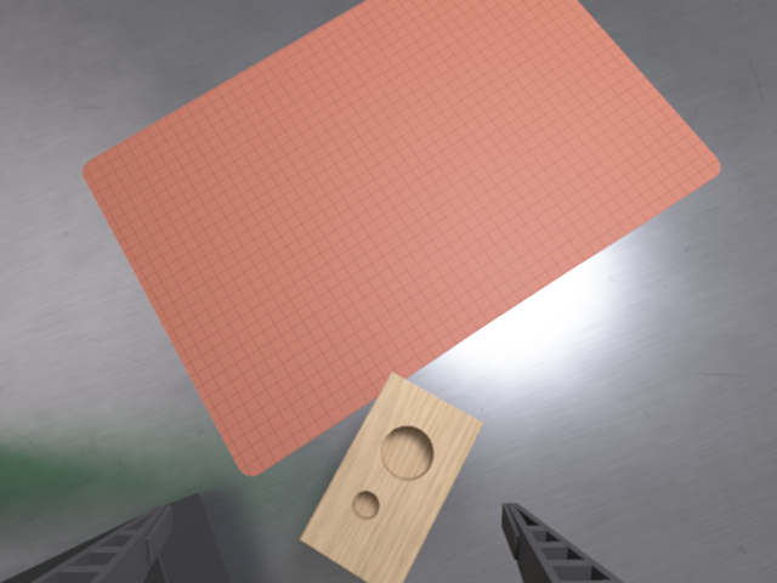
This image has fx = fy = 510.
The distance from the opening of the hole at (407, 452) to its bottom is 12 millimeters.
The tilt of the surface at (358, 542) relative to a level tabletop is 0°.
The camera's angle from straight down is 13°.
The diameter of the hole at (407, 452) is 25 millimeters.
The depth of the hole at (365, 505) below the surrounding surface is 9 millimeters.
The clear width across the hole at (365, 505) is 13 millimeters.
